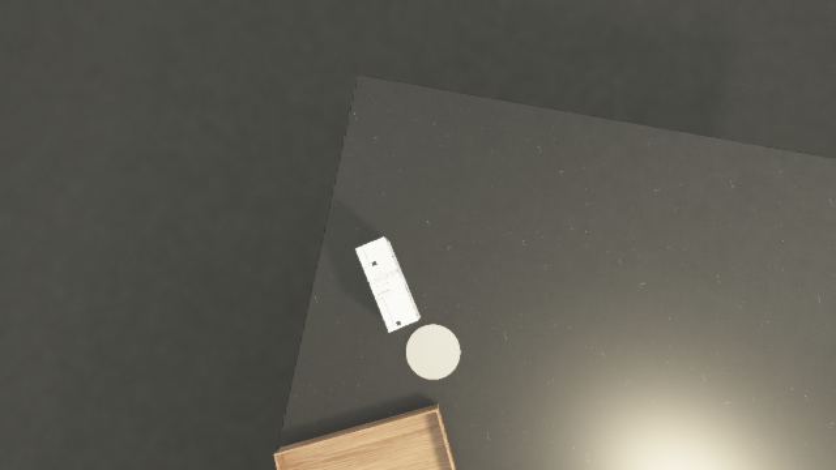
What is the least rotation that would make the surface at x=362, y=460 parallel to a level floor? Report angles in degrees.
0
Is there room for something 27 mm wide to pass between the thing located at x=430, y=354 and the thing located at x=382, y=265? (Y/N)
N
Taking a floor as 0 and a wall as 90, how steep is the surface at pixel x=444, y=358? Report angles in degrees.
0
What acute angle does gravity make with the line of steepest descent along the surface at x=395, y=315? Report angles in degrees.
90
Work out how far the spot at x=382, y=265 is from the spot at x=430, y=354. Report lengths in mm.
192
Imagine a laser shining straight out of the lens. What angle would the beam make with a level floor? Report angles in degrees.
84
